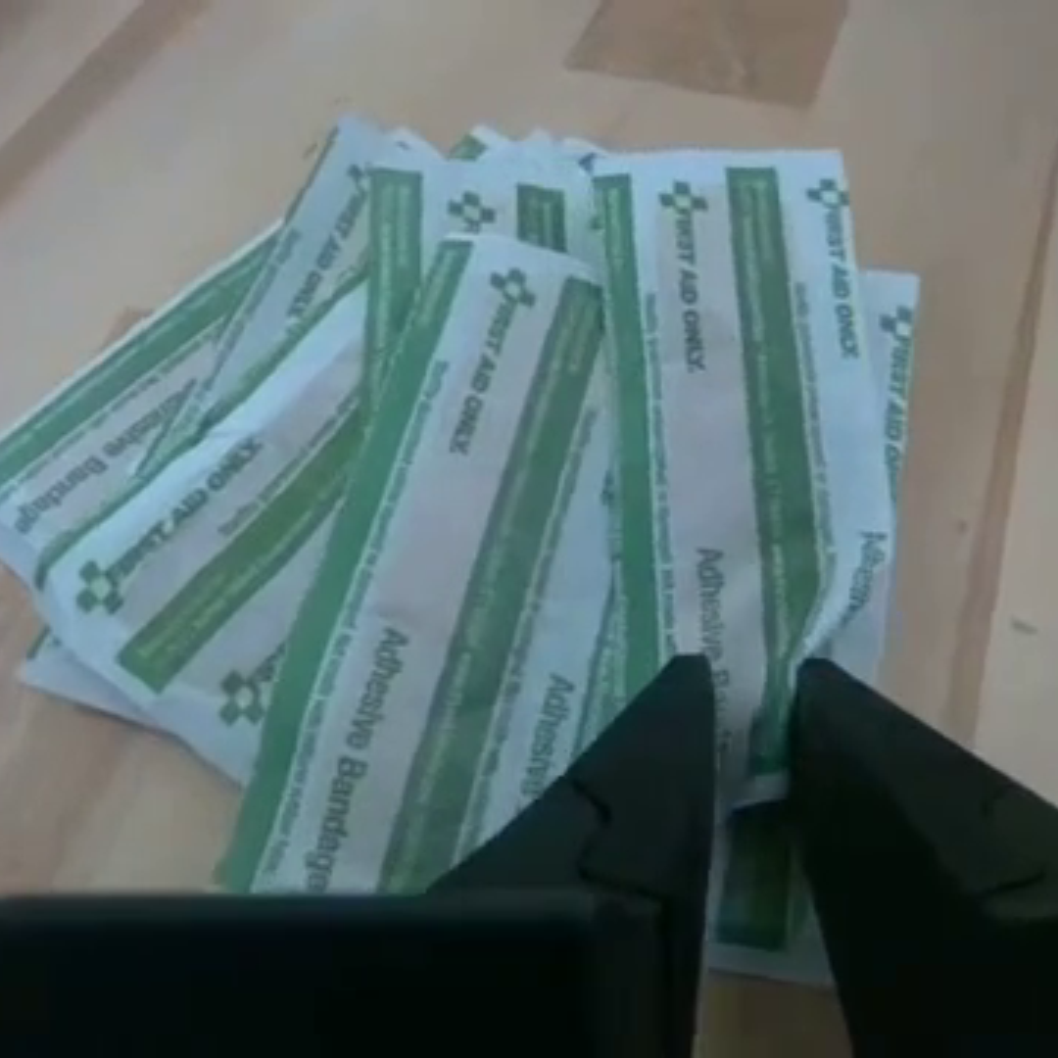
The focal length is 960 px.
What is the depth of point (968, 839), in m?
0.066
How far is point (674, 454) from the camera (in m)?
0.114
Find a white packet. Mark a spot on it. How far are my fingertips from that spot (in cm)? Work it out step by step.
Where the fingertips would meet: pixel (755, 694), depth ≈ 10.9 cm
White packet: pixel (448, 583), depth ≈ 10.7 cm
Ahead = object depth − fingertip depth = 10.7 − 10.9 = -0.2 cm
Right of the fingertips ≈ -3.5 cm
Down from the fingertips ≈ -1.3 cm
Straight-line distance = √(ahead² + right² + down²) = √((-0.2)² + (-3.5)² + (-1.3)²) = 3.7 cm
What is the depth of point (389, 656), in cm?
10.3
